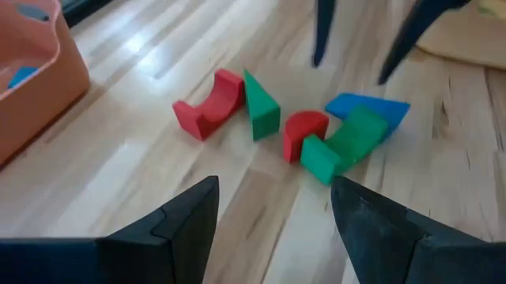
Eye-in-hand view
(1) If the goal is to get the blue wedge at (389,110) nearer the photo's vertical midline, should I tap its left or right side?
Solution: right
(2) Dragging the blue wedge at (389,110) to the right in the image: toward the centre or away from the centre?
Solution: away from the centre
